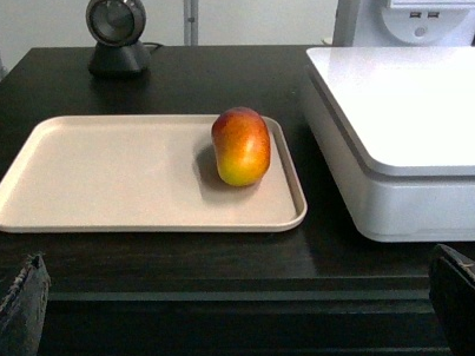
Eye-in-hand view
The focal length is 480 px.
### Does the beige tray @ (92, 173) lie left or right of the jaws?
I'm going with left.

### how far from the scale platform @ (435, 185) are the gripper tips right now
31.8 centimeters from the fingertips.

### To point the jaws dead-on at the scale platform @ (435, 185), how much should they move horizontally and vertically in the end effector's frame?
Move the gripper 18.0 centimeters right and 13.5 centimeters down.

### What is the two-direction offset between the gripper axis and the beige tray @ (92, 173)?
The in-plane displacement from the gripper axis to the beige tray @ (92, 173) amounts to 11.3 centimeters left and 20.6 centimeters down.

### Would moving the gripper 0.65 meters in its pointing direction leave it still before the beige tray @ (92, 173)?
No

